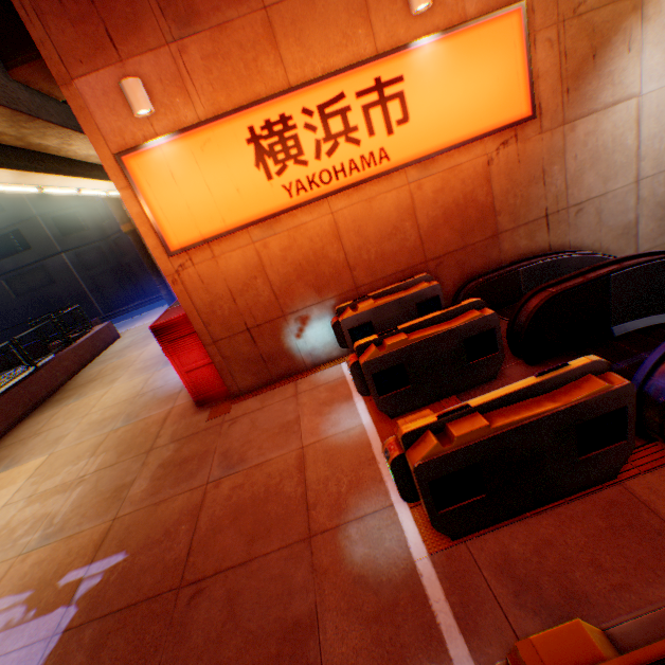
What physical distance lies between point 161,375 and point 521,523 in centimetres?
975

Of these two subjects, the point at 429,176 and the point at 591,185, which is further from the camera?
the point at 591,185

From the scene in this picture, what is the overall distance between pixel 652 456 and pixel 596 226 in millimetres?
5579

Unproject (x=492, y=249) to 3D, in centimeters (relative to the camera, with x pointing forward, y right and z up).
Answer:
(684, 324, 168)

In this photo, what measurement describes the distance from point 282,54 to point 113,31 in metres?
2.38

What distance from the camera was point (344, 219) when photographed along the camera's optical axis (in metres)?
6.23

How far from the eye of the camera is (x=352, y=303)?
6328 millimetres

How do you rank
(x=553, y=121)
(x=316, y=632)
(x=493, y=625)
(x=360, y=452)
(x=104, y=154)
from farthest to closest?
(x=553, y=121) > (x=104, y=154) > (x=360, y=452) > (x=316, y=632) > (x=493, y=625)

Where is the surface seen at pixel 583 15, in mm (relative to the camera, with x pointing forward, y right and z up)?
(5624, 4153, 5236)

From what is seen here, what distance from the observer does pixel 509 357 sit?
17.3 ft

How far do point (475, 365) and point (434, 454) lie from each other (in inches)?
95.9

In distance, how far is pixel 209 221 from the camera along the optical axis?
18.9 ft

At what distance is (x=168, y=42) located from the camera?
16.4 feet

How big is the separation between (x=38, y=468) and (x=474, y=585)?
889 cm

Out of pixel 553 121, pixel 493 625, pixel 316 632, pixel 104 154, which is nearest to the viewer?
pixel 493 625

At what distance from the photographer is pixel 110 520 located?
506 cm

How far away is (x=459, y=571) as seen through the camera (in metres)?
2.94

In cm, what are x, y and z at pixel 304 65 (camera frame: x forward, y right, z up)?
(533, -44, 418)

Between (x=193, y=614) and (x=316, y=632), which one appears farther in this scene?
(x=193, y=614)

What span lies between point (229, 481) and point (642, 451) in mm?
4938

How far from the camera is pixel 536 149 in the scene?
6273 millimetres

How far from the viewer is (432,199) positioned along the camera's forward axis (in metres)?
6.33

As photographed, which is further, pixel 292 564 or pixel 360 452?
pixel 360 452
